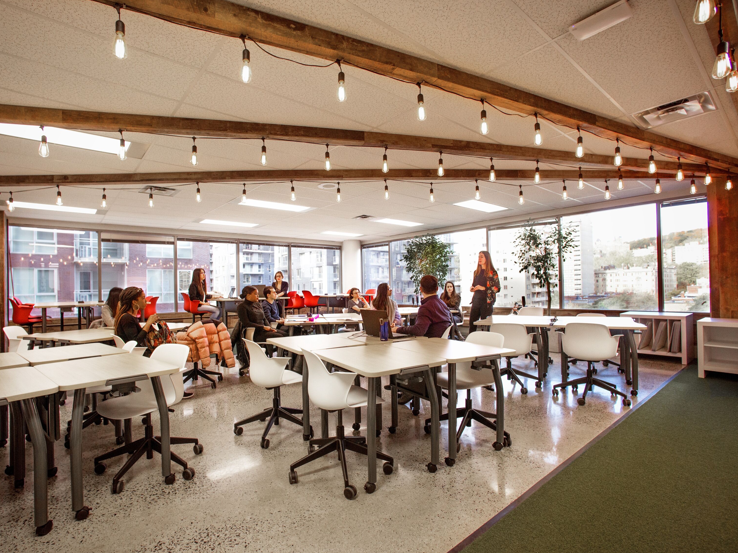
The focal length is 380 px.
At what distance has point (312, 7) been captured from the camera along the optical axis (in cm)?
220

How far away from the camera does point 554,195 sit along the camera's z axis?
7.49 m

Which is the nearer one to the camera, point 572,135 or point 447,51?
point 447,51

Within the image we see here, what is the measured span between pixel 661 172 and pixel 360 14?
18.6 ft

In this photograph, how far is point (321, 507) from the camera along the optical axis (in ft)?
7.80

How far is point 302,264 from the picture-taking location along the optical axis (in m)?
13.5

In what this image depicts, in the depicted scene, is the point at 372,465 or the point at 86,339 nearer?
the point at 372,465

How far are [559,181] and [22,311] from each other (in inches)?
397

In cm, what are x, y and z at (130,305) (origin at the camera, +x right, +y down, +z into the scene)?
(-259, 32, 400)

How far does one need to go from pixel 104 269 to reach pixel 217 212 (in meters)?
4.07

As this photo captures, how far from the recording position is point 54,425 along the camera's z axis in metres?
2.58

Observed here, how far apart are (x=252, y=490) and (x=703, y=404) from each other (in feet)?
16.0

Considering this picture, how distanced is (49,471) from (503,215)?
9.28 metres

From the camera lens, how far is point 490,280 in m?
6.48

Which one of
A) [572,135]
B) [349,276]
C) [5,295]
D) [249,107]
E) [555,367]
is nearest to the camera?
[249,107]

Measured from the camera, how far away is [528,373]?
5737mm

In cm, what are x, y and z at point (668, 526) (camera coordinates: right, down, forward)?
(169, 142, 225)

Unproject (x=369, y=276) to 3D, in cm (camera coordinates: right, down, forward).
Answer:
(-2, 2, 1368)

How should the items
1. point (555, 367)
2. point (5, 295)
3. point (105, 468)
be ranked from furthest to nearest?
point (5, 295) → point (555, 367) → point (105, 468)

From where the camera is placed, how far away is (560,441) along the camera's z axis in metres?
3.44

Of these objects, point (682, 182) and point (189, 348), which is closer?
point (189, 348)

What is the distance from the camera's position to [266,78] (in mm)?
2906

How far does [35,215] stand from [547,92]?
10.6m
